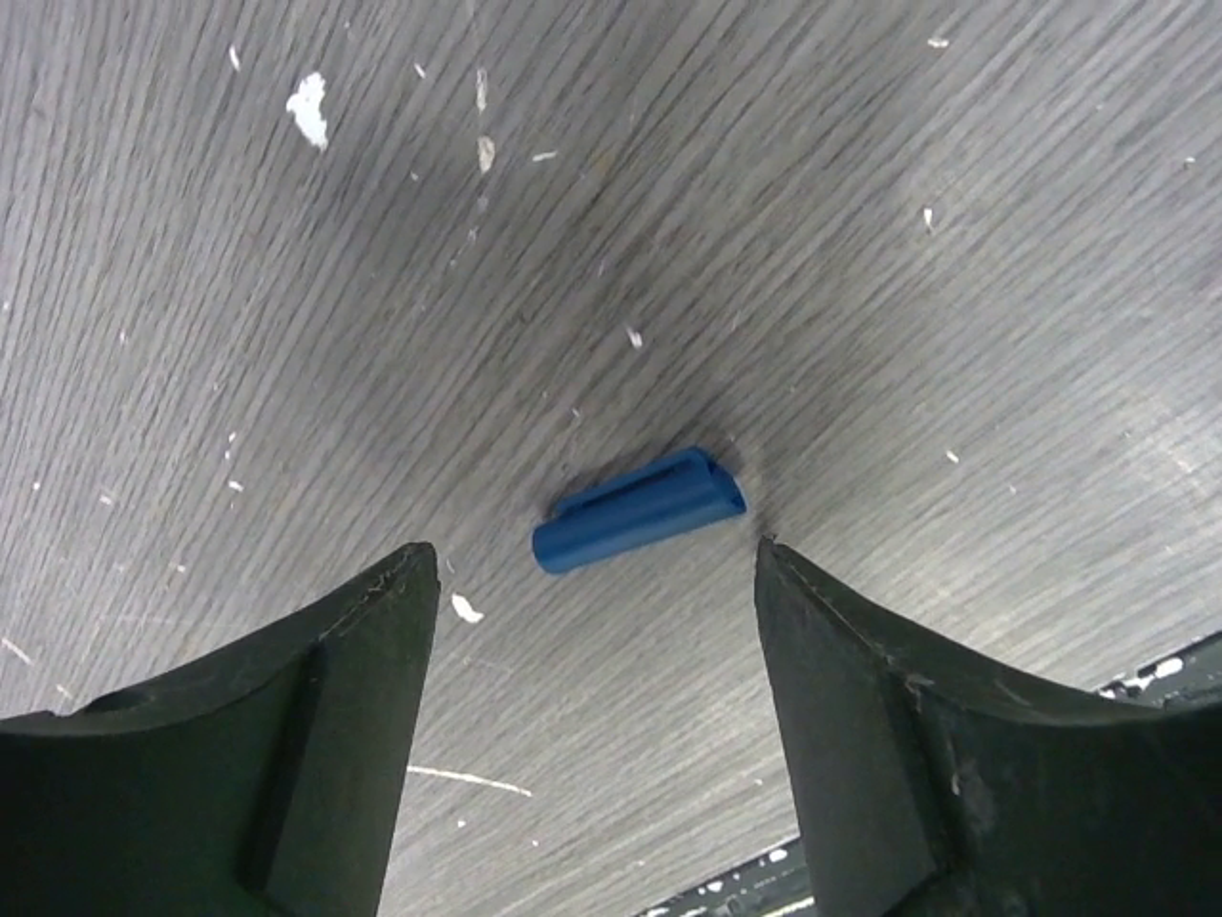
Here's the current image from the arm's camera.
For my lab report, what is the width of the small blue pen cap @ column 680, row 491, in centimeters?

1.4

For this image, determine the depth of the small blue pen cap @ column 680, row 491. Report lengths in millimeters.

139

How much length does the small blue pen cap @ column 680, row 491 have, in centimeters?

4.1

